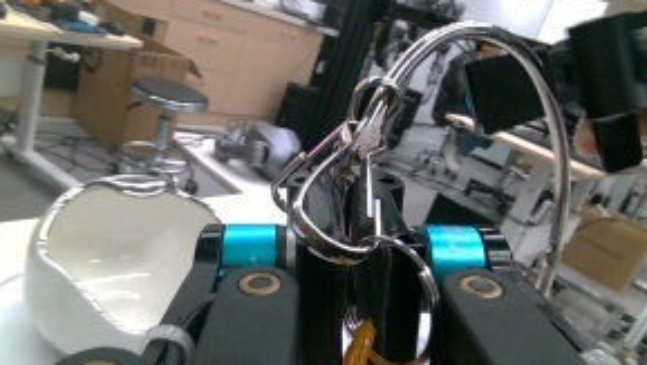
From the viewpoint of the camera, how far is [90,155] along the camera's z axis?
218.1cm

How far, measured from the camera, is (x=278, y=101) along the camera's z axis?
3711 mm

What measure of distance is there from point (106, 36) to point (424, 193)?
2.548m

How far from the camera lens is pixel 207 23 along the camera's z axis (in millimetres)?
2967

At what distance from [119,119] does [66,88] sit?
1.528ft

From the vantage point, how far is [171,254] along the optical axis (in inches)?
14.35

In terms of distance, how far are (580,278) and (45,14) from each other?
269.2cm

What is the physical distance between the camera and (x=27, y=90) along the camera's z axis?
177.7 cm

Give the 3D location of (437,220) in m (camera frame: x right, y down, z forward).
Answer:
(0.511, 0.172, 2.235)

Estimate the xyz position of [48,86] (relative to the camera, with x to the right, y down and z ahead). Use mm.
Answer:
(-1374, -481, 2336)

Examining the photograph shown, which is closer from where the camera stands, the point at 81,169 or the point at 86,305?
the point at 86,305

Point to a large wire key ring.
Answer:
[554, 128]

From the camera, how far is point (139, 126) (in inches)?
85.94

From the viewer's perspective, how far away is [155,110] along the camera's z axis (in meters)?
2.188

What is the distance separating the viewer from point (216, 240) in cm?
8.5

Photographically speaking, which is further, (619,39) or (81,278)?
(81,278)

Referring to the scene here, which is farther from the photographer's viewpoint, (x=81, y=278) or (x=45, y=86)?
(x=45, y=86)

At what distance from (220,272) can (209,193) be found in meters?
2.226
